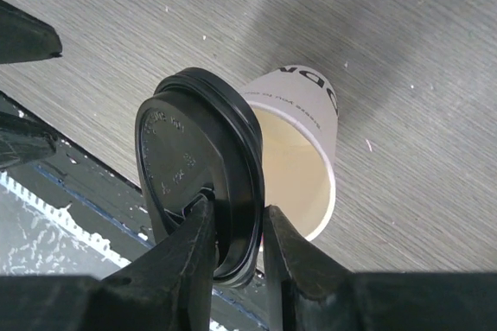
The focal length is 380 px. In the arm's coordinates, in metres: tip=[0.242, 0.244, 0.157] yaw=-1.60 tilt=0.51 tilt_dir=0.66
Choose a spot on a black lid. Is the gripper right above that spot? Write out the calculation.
Black lid: at (196, 127)
Where the gripper would land: (239, 210)
Gap right in the image: about -0.013 m
Gap up in the image: about 0.036 m
Image right, in the arm's axes = (cos(yaw), sin(yaw)) = (cos(-1.60), sin(-1.60)) = (-0.029, -1.000)
Image up, in the arm's axes = (-sin(yaw), cos(yaw)) = (1.000, -0.029)
Move = gap right * image right + gap up * image up = -0.013 * (-0.029, -1.000) + 0.036 * (1.000, -0.029) = (0.036, 0.012) m
New position = tip + move = (0.242, 0.244) + (0.036, 0.012) = (0.278, 0.256) m
Length of the move = sqrt(0.036^2 + 0.012^2) = 0.038 m
Lined up (within 0.02 m)? 0.038 >= 0.02, so no
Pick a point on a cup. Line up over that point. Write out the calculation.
Cup: at (290, 95)
Where the gripper would land: (239, 210)
Gap right in the image: about 0.003 m
Gap up in the image: about 0.028 m
Image right, in the arm's axes = (cos(yaw), sin(yaw)) = (cos(-1.60), sin(-1.60)) = (-0.029, -1.000)
Image up, in the arm's axes = (-sin(yaw), cos(yaw)) = (1.000, -0.029)
Move = gap right * image right + gap up * image up = 0.003 * (-0.029, -1.000) + 0.028 * (1.000, -0.029) = (0.028, -0.004) m
New position = tip + move = (0.242, 0.244) + (0.028, -0.004) = (0.270, 0.240) m
Length of the move = sqrt(0.028^2 + (-0.004)^2) = 0.028 m
Lined up before the move (within 0.02 m)? 0.028 >= 0.02, so no
